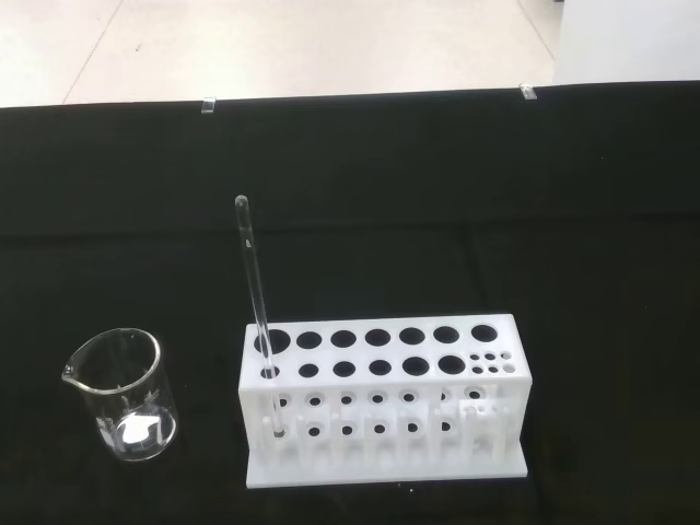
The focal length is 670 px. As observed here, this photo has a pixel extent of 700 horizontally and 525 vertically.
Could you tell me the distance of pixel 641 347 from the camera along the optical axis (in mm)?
659

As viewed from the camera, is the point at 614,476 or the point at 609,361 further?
the point at 609,361

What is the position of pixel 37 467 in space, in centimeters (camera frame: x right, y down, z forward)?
(-26.5, 17.2, 56.7)

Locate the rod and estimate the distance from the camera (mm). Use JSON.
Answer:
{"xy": [254, 284], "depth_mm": 472}

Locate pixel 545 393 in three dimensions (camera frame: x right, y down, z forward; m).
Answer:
(0.177, 0.120, 0.618)

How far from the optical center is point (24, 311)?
70.7 centimetres

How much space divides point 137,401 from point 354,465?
0.599ft

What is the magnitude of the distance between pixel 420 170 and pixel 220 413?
0.449 m

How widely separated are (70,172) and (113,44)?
86.58 inches

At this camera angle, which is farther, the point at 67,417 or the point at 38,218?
the point at 38,218

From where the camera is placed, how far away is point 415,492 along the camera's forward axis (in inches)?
21.43

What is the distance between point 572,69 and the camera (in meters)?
1.798

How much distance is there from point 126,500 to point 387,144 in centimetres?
59.2

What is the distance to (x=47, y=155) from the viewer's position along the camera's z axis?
3.081 ft

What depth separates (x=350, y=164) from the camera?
2.999 ft

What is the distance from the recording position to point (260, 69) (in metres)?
2.660

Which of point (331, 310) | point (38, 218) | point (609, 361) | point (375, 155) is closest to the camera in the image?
point (609, 361)

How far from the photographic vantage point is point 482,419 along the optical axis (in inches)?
21.45
